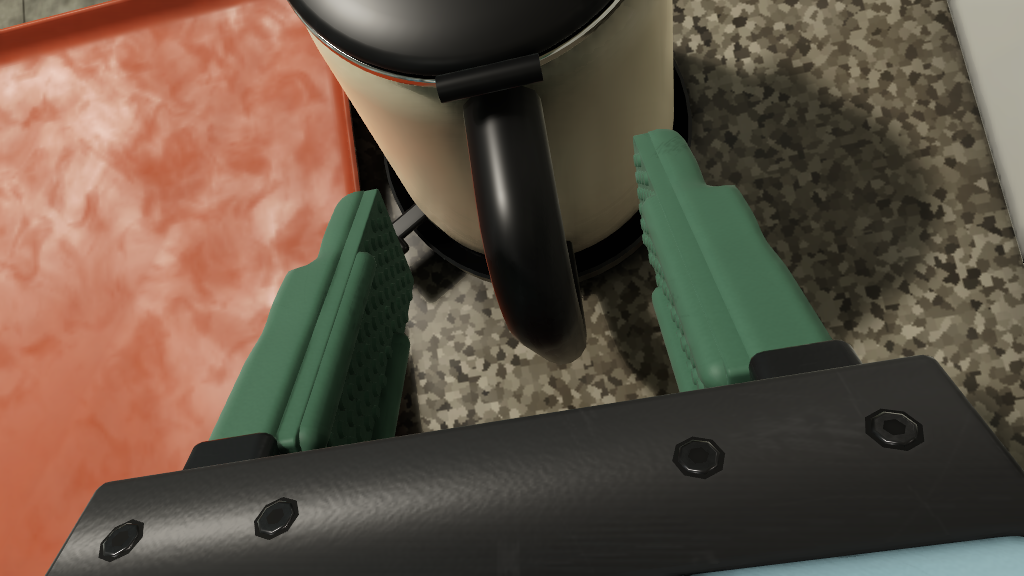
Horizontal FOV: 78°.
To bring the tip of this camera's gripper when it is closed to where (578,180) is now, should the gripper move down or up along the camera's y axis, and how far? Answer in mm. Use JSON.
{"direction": "up", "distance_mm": 25}

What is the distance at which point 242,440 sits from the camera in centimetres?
8.7

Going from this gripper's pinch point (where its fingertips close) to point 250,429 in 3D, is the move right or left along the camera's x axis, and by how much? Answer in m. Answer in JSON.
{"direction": "left", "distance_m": 0.038}

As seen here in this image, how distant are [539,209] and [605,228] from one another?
159 mm

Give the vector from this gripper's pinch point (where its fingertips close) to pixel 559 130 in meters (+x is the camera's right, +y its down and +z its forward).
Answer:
(0.015, -0.035, 0.059)

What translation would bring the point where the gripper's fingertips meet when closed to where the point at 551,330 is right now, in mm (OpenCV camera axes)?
(11, 31, 35)

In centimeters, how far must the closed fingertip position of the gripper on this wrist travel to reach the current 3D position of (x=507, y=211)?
1.9

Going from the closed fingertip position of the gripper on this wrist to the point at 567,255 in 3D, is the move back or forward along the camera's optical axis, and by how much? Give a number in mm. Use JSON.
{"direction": "forward", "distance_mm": 30}

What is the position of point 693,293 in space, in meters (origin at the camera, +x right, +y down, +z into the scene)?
(0.027, 0.001, 0.095)

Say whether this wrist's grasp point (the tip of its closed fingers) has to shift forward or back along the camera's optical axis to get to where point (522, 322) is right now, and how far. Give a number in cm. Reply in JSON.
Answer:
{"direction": "forward", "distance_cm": 3.2}

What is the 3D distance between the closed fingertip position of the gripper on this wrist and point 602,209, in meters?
0.153

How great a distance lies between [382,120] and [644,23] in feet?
0.299

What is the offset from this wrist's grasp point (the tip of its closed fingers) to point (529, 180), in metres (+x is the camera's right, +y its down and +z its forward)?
(0.004, -0.011, 0.020)

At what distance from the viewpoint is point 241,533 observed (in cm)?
6.5

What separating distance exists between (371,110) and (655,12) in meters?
0.098

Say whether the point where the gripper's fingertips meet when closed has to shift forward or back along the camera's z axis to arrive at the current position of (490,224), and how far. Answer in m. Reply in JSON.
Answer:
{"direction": "forward", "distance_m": 0.022}

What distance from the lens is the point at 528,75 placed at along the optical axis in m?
0.165

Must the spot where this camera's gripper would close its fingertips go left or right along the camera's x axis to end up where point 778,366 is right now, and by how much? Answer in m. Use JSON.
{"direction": "right", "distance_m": 0.032}

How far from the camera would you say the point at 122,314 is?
41.1cm

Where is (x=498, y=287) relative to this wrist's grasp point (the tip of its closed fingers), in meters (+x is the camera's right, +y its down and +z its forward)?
(-0.005, 0.018, 0.028)
